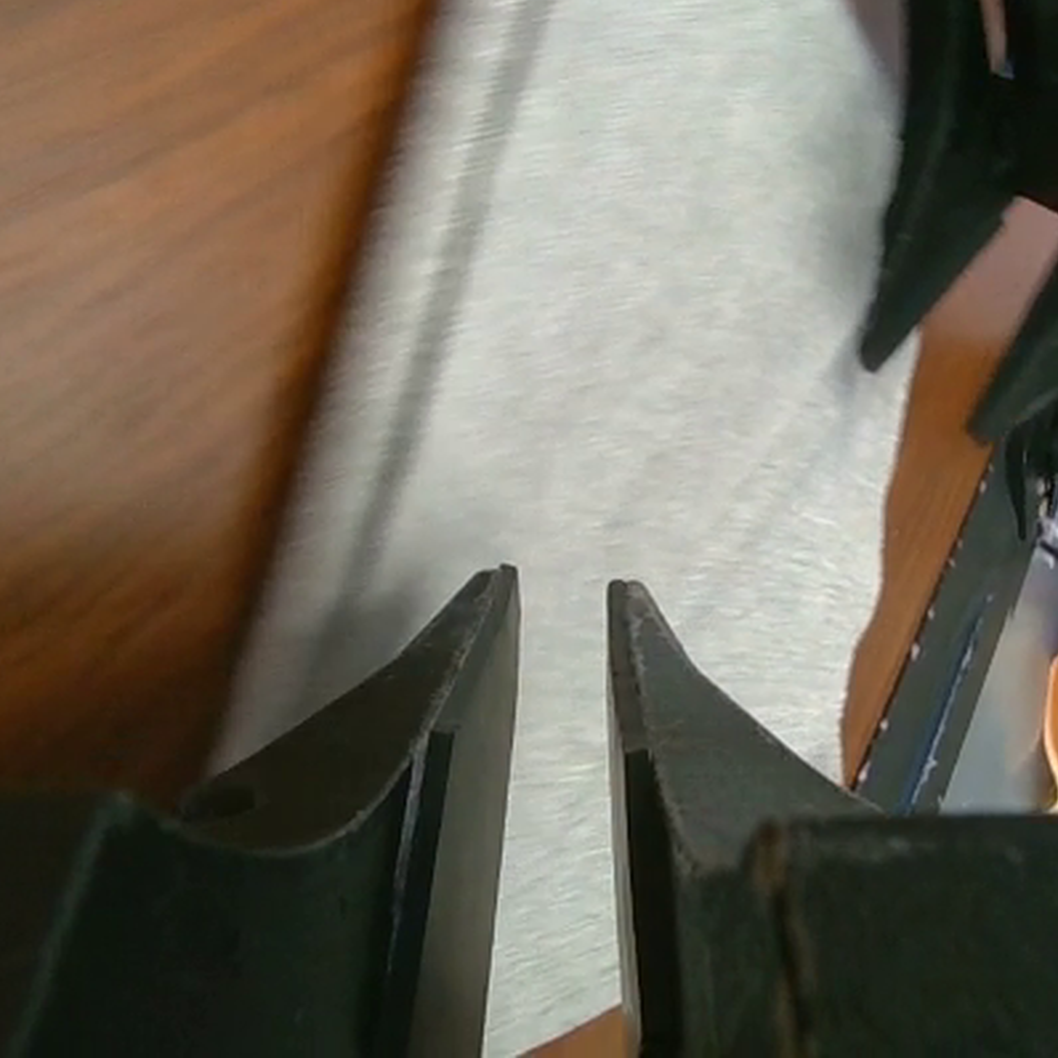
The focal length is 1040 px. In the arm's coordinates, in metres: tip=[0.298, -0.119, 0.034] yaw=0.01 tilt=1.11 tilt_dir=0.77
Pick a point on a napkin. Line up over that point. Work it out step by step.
Napkin: at (628, 291)
Where the gripper would land: (413, 564)
Offset right in the picture ≈ 0.060 m
Offset up in the picture ≈ 0.041 m
Picture right, in the arm's axes = (cos(yaw), sin(yaw)) = (cos(0.01), sin(0.01)) = (1.000, 0.010)
Picture up, in the arm's axes = (-sin(yaw), cos(yaw)) = (-0.010, 1.000)
Move = offset right * picture right + offset up * picture up = 0.060 * (1.000, 0.010) + 0.041 * (-0.010, 1.000) = (0.060, 0.042) m
Goal = tip + move = (0.298, -0.119) + (0.060, 0.042) = (0.358, -0.077) m
Distance to move = sqrt(0.060^2 + 0.042^2) = 0.073 m
Lined up before the move (within 0.02 m)? 0.073 >= 0.02, so no
